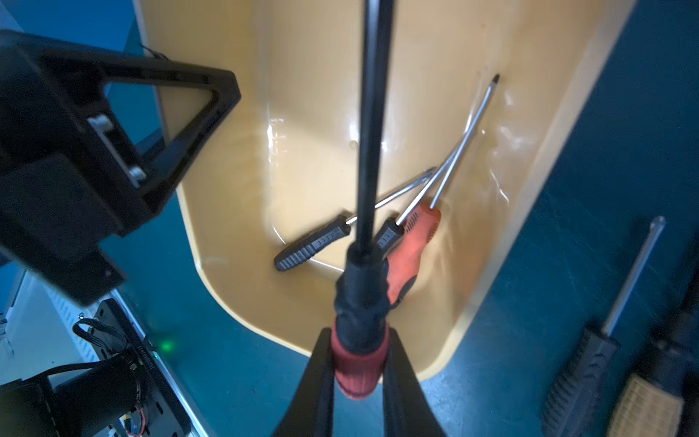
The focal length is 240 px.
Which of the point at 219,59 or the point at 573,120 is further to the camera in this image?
the point at 219,59

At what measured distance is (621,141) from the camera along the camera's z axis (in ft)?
0.480

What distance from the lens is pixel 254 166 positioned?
0.593ft

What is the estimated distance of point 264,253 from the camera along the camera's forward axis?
197mm

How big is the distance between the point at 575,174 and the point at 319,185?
6.63 inches

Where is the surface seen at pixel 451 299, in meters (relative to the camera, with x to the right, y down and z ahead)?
(0.056, 0.043, 0.131)

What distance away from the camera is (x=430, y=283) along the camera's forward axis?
169 millimetres

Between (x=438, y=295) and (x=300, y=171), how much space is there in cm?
12.5

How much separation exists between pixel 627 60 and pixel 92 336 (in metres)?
0.579

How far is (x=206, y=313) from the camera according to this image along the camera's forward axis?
275 millimetres

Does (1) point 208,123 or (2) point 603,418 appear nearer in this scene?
(1) point 208,123

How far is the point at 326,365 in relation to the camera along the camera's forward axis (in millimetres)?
75

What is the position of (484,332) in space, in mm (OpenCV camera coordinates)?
(99, 80, 177)

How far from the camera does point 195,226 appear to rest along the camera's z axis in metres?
0.148

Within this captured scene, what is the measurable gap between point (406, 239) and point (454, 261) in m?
0.030

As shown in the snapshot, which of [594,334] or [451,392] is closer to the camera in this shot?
[594,334]

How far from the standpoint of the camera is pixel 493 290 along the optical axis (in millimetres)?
174
